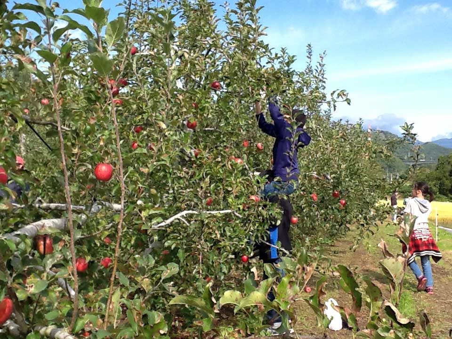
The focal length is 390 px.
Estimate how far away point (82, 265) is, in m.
1.828
